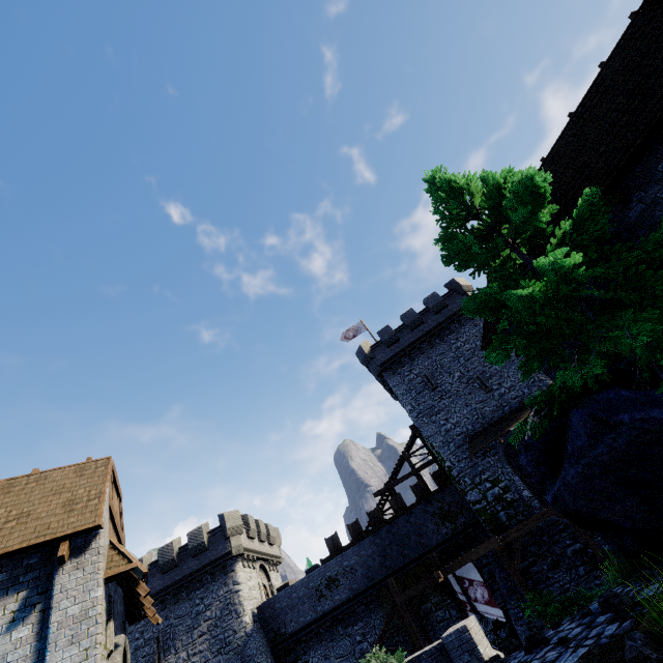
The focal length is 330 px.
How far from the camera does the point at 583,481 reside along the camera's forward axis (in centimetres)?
581

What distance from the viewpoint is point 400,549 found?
77.9 feet

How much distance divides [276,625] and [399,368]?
21.1m

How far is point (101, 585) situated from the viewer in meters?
8.23

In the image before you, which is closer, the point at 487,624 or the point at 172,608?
the point at 487,624

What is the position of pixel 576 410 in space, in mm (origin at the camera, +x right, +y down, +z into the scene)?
(4527, 1464, 6125)

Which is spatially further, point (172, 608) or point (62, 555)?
point (172, 608)

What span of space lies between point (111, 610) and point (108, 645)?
28.6 inches

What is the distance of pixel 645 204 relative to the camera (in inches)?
307

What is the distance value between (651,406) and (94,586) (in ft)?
40.7

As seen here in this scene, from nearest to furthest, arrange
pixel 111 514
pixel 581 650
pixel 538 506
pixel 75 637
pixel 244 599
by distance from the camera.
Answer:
pixel 581 650 → pixel 75 637 → pixel 111 514 → pixel 538 506 → pixel 244 599

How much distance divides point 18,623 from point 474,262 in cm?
1331

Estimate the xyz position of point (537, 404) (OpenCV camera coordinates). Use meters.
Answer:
(4.02, 1.43, 6.47)

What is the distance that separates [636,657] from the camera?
3.07 metres

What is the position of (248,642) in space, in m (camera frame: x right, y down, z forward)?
(-5.70, 21.26, 22.64)

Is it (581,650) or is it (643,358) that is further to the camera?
(643,358)

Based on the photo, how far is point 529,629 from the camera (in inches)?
674

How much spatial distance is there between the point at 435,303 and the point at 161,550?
30.4 m

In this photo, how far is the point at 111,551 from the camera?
30.7ft

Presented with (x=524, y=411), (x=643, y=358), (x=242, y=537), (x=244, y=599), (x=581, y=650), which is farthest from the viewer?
(x=242, y=537)

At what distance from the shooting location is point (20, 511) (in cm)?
932

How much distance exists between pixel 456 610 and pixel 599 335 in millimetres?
24089

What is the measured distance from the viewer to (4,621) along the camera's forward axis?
7.50 meters
